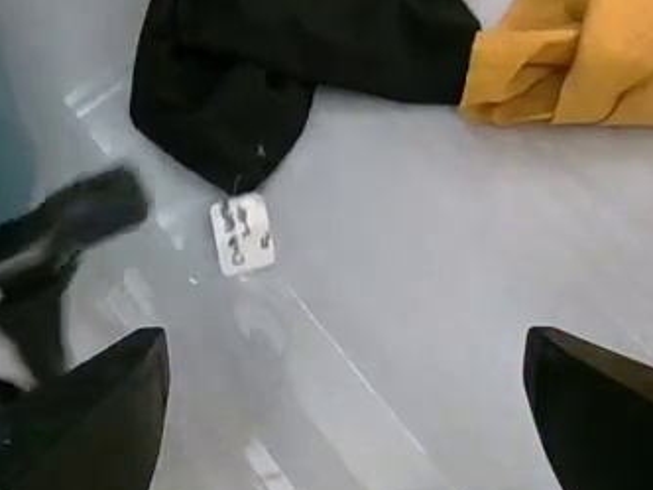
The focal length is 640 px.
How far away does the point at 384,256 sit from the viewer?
0.388 m

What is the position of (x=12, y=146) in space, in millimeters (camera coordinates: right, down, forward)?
(-207, -65, 410)

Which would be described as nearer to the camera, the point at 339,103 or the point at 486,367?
the point at 486,367

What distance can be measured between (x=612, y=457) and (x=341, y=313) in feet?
0.963

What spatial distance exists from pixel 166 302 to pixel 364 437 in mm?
146

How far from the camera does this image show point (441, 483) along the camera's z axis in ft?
1.098

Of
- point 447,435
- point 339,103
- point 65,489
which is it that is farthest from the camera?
point 339,103

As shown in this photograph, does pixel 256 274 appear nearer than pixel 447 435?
No

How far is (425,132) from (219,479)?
9.62 inches

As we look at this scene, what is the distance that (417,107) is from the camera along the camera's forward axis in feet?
1.398

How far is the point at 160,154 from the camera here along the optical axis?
0.439 m

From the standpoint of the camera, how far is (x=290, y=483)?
0.343m

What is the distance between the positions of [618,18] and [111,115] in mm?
334

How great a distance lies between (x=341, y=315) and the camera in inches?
14.82

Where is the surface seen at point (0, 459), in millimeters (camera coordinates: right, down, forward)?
(-32, 21, 61)

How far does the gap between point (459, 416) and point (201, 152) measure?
22.6 cm

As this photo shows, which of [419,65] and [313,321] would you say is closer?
[313,321]

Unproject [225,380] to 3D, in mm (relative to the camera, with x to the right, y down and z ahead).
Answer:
(-59, 79, 370)

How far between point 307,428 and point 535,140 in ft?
0.729

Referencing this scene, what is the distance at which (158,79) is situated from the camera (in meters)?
0.434

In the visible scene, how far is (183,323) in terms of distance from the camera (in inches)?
15.24

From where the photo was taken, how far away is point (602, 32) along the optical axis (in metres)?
0.365

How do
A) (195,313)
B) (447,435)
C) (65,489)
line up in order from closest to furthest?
1. (65,489)
2. (447,435)
3. (195,313)
